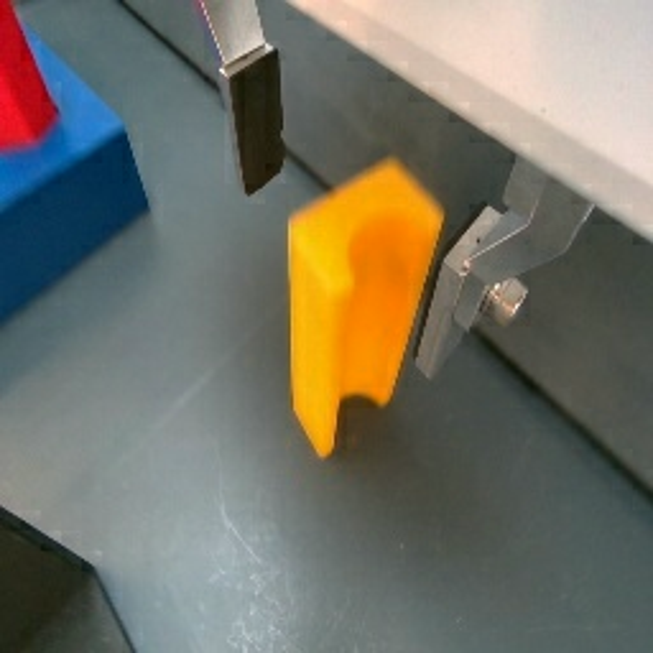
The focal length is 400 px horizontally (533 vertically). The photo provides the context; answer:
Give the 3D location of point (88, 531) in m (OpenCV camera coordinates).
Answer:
(-0.107, 0.071, 0.182)

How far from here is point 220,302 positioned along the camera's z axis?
243 mm

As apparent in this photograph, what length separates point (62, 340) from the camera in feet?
0.745

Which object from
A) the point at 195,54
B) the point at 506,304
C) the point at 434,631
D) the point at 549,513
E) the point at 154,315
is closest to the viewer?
the point at 506,304

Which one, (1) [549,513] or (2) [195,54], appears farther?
(2) [195,54]

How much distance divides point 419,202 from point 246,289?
0.447 feet

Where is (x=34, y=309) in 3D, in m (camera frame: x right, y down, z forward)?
(-0.170, -0.007, 0.236)

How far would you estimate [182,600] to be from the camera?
0.171 m

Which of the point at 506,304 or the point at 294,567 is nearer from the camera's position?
the point at 506,304

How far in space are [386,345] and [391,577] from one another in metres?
0.079

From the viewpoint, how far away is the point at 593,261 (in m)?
0.201

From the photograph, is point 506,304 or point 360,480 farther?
point 360,480

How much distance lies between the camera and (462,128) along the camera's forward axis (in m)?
0.232

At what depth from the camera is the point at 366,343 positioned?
18.7 centimetres

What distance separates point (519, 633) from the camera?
0.170 metres

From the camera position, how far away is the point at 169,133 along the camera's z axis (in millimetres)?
314

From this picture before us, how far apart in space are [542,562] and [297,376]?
0.430 feet

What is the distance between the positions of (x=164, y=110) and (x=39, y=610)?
27.9 cm

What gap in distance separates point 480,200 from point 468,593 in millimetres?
155

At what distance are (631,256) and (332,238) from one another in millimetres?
161

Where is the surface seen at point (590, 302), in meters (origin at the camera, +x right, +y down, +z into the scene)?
(0.139, -0.009, 0.202)

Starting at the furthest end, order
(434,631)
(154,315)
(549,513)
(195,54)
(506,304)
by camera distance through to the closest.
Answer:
1. (195,54)
2. (154,315)
3. (549,513)
4. (434,631)
5. (506,304)

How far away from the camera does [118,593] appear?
172 mm
